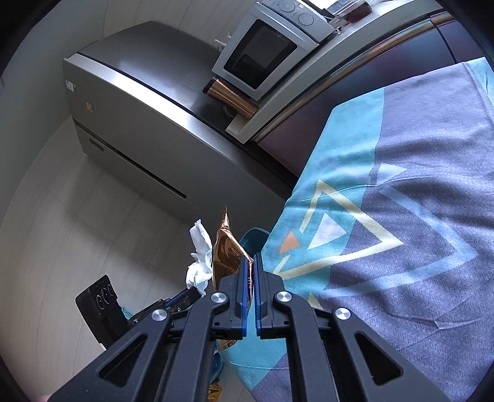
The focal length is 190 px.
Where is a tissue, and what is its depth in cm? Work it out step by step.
Pixel: (199, 272)
Edge pixels: (198, 291), (203, 226)
Size in the image = sqrt((203 - 198)^2 + (291 - 226)^2) = 65 px
True size: about 8.2 cm
Depth = focal length * true size / size in the image = 190 * 8.2 / 65 = 24.0 cm
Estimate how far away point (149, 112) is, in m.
0.534
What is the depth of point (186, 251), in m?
1.410
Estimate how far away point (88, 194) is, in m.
1.068
